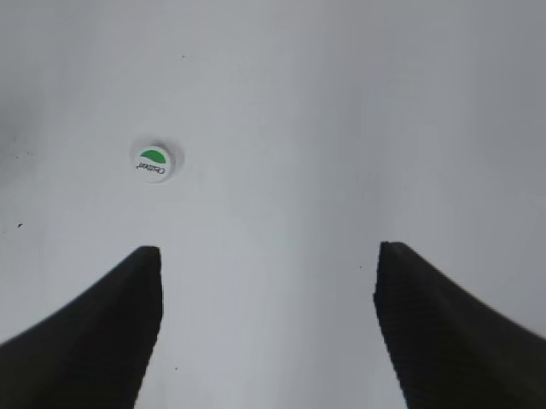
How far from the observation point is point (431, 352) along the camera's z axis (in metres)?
0.09

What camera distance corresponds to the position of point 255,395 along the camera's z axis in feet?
1.18

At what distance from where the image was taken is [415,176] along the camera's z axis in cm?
35.3

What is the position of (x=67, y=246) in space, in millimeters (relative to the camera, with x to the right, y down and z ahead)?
(-175, 49, 357)

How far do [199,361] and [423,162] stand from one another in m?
0.25

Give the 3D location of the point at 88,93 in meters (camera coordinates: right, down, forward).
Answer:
(-0.156, -0.080, 0.353)

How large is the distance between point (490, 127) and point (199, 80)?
0.808 feet

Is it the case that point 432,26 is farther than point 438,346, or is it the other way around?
point 432,26

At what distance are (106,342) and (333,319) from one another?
29.6 centimetres

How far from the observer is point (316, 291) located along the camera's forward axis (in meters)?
0.36

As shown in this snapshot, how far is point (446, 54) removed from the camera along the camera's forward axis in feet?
1.15

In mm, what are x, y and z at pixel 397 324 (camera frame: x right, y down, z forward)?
(31, 34, 106)

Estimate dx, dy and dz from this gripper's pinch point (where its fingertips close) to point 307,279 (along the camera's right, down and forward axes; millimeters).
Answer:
(29, 52, 235)

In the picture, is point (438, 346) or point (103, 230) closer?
point (438, 346)

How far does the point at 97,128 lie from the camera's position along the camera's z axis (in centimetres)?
35.3

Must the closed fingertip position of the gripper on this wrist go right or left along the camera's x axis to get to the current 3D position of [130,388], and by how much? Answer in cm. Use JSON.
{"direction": "left", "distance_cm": 3.2}

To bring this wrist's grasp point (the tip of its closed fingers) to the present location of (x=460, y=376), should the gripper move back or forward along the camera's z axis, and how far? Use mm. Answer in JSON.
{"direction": "back", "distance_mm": 47}

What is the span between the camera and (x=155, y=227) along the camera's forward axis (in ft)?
1.17

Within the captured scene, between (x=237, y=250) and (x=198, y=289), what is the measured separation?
0.05 meters

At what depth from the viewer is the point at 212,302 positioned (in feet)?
1.17

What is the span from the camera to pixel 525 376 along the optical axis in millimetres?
62

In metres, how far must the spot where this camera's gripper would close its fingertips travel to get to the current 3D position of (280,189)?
0.23

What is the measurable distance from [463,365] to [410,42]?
0.33m

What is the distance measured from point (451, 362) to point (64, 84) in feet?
1.20

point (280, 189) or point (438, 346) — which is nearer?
point (438, 346)
